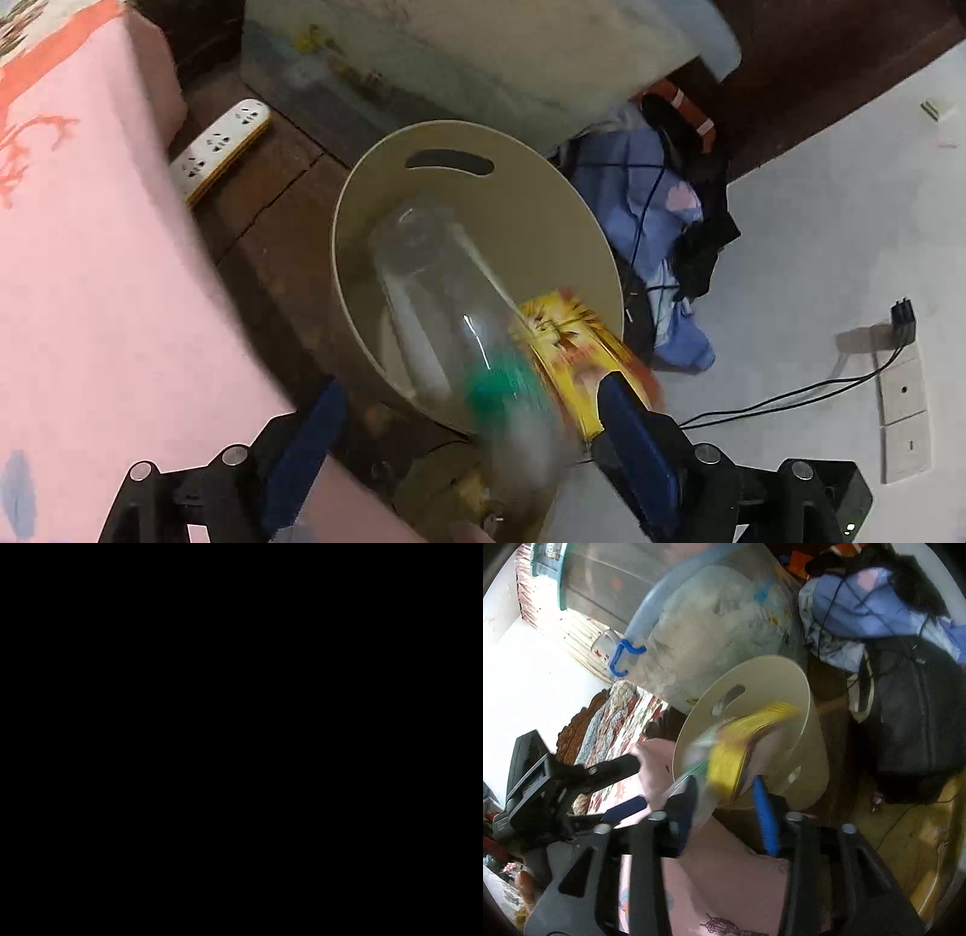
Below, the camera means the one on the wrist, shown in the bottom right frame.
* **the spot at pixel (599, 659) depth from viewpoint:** 64.3 inches.
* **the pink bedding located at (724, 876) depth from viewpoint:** 6.1 inches.
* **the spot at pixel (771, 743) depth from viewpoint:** 5.6 inches.
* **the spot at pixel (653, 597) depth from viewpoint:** 7.6 inches.
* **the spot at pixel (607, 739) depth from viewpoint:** 54.1 inches.
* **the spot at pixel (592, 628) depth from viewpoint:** 44.9 inches.
